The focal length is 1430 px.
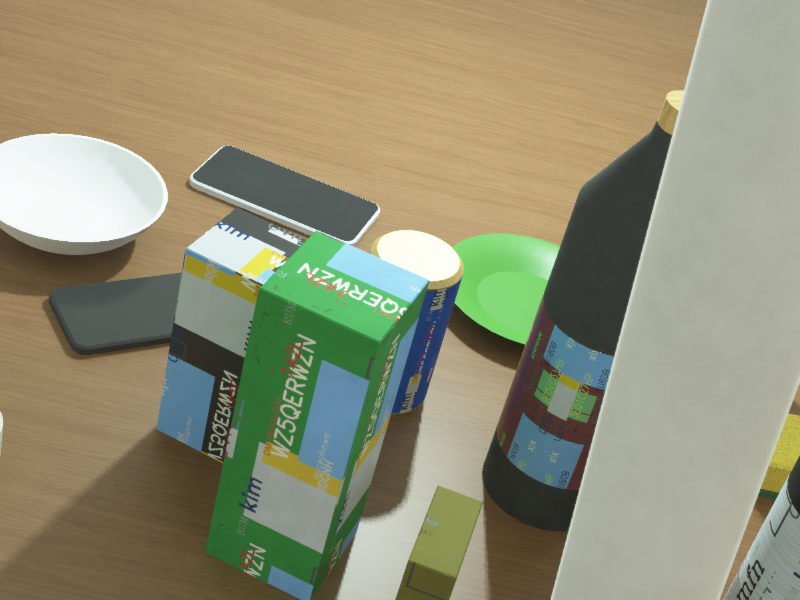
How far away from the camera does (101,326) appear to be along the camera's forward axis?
3.352 feet

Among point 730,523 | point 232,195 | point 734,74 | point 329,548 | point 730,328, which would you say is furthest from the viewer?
point 232,195

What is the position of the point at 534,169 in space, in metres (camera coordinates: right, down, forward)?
(0.128, -0.124, 1.356)

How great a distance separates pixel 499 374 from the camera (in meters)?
1.093

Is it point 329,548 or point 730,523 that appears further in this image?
point 329,548

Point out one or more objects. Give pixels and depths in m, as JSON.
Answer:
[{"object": "box", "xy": [312, 411], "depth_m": 0.791}]

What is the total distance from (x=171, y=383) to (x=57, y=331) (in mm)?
132

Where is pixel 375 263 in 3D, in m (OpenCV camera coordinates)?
(-0.014, -0.021, 0.805)

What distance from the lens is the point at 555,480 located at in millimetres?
941

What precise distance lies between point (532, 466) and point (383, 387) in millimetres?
176

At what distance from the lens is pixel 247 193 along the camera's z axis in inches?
47.24

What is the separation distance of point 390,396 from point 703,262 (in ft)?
1.340

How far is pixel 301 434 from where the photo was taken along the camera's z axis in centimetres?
80.3

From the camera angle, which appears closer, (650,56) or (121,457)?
(121,457)

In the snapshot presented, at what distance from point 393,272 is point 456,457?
0.245 m

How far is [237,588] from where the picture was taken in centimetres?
86.8

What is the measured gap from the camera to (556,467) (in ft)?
3.067

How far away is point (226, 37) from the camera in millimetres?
1431
